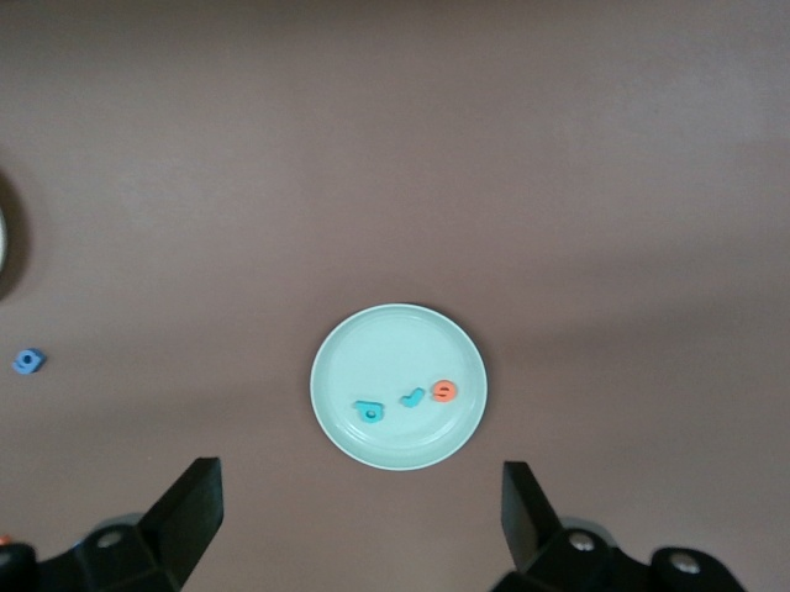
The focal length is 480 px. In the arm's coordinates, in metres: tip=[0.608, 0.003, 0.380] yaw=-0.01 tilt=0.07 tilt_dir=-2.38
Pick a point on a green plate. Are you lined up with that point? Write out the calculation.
Green plate: at (359, 358)
Spot straight below the gripper: (402, 295)
Offset right in the image ≈ -0.049 m
Offset up in the image ≈ -0.072 m
Image right, in the arm's axes = (cos(yaw), sin(yaw)) = (cos(-0.01), sin(-0.01)) = (1.000, -0.010)
Image up, in the arm's axes = (-sin(yaw), cos(yaw)) = (0.010, 1.000)
Move = offset right × image right + offset up × image up = -0.049 × (1.000, -0.010) + (-0.072) × (0.010, 1.000) = (-0.050, -0.072) m
Target = tip + move = (0.608, 0.003) + (-0.050, -0.072) = (0.558, -0.069) m
Length of the move = √((-0.050)² + (-0.072)²) = 0.088 m
Lined up (within 0.02 m)? 0.088 ≥ 0.02, so no
